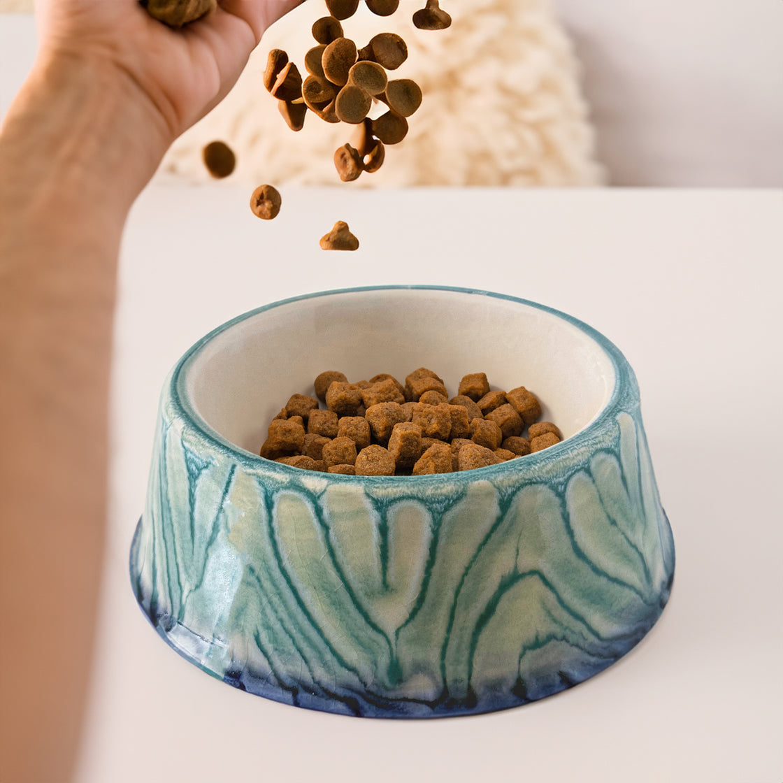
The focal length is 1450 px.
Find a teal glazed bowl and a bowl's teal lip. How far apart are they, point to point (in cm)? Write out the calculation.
Teal glazed bowl: pixel (412, 537), depth: about 42.2 cm
Bowl's teal lip: pixel (435, 479), depth: about 42.1 cm
Difference across the image: about 1.8 cm
Depth difference = 42.2 - 42.1 = 0.1 cm
Distance = sqrt(difference across the image^2 + depth difference^2) = sqrt(1.8^2 + 0.1^2) = 1.8 cm
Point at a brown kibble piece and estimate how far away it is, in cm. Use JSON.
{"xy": [339, 60], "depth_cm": 46.1}
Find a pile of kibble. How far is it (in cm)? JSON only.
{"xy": [405, 426], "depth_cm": 49.9}
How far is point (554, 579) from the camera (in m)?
0.44
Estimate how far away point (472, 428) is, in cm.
52.5
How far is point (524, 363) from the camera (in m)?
0.55
